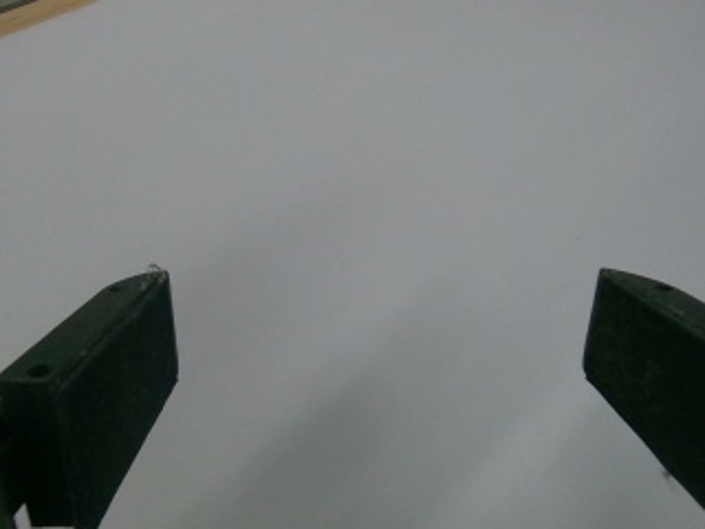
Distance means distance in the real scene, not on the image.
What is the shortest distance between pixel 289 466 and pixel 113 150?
0.17 m

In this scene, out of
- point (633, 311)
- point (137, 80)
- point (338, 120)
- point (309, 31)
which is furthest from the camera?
point (309, 31)

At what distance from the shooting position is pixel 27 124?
244 millimetres

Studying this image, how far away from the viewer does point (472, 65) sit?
259mm

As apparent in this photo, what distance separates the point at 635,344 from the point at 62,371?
0.296ft

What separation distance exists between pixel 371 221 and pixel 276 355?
68 millimetres

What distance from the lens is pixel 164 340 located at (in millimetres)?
88

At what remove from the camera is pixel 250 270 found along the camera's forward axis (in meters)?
0.18

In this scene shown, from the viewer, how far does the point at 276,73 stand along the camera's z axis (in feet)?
0.86

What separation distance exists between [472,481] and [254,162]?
15.9 centimetres

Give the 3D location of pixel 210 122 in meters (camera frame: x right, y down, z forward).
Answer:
(-0.072, -0.072, 0.239)

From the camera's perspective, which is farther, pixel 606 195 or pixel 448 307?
pixel 606 195

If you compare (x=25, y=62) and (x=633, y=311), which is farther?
(x=25, y=62)

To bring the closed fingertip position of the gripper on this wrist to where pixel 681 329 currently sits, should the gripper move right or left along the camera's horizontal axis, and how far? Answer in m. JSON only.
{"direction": "right", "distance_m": 0.046}

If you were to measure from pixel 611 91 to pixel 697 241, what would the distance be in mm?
95

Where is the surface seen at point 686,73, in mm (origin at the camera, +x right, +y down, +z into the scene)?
(167, -96, 247)

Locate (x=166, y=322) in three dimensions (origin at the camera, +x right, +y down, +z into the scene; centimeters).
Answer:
(-3.5, 1.1, 8.8)

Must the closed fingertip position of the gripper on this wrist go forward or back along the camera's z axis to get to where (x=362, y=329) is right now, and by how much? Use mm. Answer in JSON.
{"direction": "forward", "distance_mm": 55}

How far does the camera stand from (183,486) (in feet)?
0.46

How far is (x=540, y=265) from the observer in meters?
0.18

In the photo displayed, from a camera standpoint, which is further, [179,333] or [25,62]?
[25,62]

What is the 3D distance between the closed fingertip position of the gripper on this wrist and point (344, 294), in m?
0.06

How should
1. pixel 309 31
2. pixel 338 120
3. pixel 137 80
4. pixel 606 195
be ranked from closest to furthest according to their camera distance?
1. pixel 606 195
2. pixel 338 120
3. pixel 137 80
4. pixel 309 31

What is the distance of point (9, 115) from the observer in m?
0.25

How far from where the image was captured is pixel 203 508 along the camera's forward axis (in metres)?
0.14

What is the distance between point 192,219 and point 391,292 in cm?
9.1

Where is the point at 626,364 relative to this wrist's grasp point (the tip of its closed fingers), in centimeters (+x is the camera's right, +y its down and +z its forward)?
(4.5, 1.0, -2.6)
